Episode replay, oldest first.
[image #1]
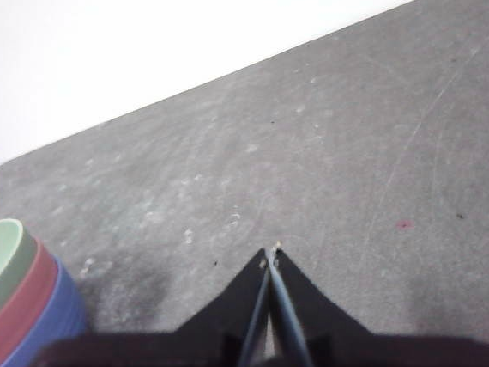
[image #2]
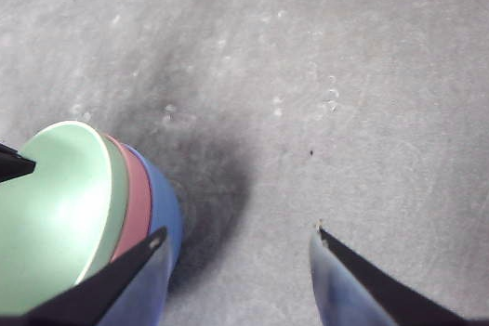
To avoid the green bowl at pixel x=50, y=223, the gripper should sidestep right.
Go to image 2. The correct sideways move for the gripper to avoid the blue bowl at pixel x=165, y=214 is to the right.
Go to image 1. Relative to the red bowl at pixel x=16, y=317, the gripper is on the right.
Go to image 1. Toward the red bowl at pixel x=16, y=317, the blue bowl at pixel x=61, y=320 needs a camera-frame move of 0.013 metres to the left, 0.011 metres up and 0.027 metres back.
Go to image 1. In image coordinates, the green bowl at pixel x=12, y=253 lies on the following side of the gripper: left.
